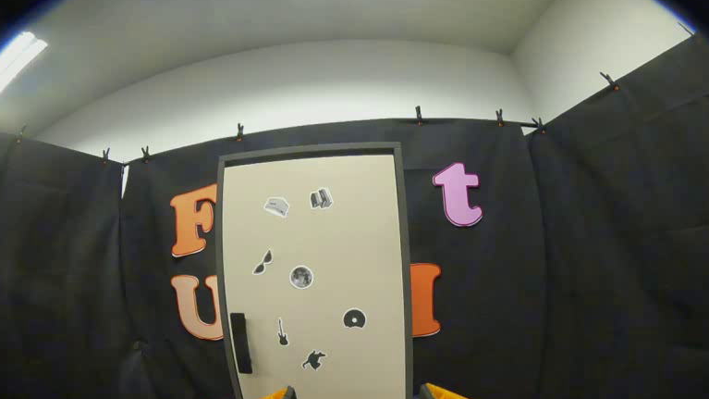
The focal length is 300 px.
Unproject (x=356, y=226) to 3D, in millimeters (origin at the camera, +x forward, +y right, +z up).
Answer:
(531, 3, -54)

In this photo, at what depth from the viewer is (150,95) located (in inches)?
63.91

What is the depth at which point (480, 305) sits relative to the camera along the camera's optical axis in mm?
1000

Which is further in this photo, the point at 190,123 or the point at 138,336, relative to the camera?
the point at 190,123

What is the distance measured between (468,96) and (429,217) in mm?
1106

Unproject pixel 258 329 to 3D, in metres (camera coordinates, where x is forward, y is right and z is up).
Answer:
(0.481, -0.178, -0.261)

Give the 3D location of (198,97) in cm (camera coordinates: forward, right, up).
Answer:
(163.2, -95.1, 79.1)

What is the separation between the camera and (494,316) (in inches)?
38.76

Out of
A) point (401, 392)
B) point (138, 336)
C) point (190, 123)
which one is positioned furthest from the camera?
point (190, 123)

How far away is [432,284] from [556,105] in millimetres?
1471

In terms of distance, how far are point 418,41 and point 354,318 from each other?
2.140m

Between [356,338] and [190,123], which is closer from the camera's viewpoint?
[356,338]

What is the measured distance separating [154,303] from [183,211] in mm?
476

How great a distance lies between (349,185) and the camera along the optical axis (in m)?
0.553

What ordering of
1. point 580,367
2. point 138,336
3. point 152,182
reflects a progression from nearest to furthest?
point 580,367
point 138,336
point 152,182

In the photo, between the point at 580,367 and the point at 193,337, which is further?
the point at 193,337

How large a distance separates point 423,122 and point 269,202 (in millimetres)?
910

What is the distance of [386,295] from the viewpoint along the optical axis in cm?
49.5

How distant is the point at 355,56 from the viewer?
1.796 m

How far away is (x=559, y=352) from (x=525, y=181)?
815 millimetres

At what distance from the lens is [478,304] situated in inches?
39.45

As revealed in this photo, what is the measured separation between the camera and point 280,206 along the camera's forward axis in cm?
54.5

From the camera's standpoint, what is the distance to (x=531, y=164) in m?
1.183
